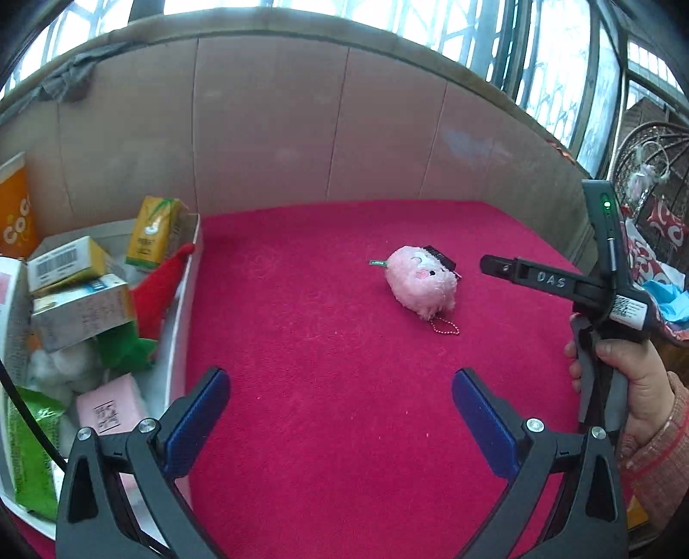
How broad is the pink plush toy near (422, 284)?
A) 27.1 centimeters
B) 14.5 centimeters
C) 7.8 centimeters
C
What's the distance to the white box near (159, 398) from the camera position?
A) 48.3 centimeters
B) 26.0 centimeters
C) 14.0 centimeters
C
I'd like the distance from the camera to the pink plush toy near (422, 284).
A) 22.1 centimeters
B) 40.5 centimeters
A
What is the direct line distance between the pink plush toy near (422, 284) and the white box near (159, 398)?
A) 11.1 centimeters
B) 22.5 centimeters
B
